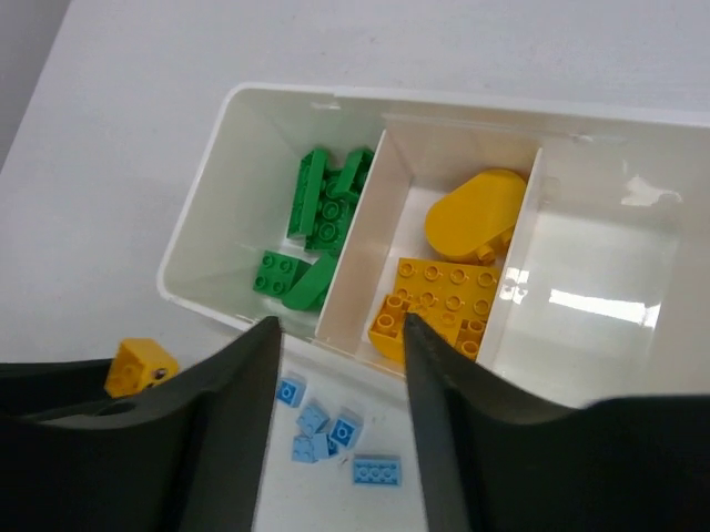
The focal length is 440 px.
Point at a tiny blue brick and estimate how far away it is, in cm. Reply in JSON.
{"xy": [371, 470], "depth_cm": 27.4}
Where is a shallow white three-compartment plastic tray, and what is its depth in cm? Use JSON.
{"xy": [597, 315], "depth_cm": 24.4}
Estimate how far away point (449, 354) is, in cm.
10.6
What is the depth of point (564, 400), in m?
0.241
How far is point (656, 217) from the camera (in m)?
0.237
